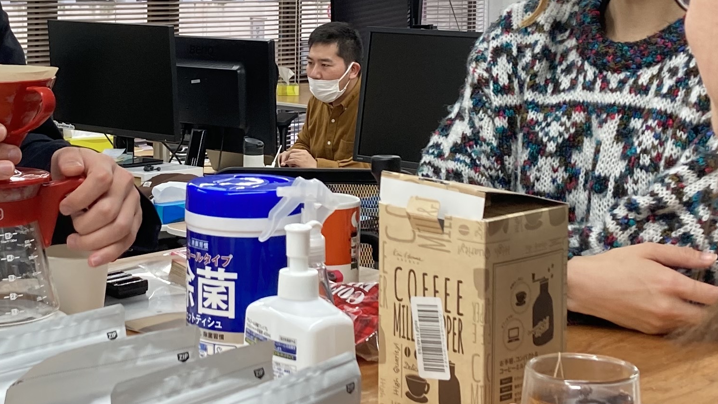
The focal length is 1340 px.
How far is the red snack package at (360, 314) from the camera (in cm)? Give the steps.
Edge pixels: (364, 282), (363, 359)
Physical span ≈ 7.9 cm
Apparent span = √((364 − 363)² + (359 − 282)²) = 77 px
Depth = focal length × physical span / apparent span = 1340 × 7.9 / 77 = 137.5 cm
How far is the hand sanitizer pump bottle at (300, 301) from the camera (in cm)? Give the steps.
Edge pixels: (295, 222), (295, 370)
Physical span ≈ 12.0 cm
Apparent span = 370 − 222 = 148 px
Depth = focal length × physical span / apparent span = 1340 × 12.0 / 148 = 108.6 cm
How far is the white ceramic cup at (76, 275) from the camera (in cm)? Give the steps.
Edge pixels: (69, 246), (69, 314)
Physical span ≈ 7.1 cm
Apparent span = 314 − 246 = 68 px
Depth = focal length × physical span / apparent span = 1340 × 7.1 / 68 = 139.9 cm
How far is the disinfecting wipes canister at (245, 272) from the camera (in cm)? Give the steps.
Edge pixels: (236, 171), (236, 341)
Physical span ≈ 15.4 cm
Apparent span = 341 − 171 = 170 px
Depth = focal length × physical span / apparent span = 1340 × 15.4 / 170 = 121.4 cm
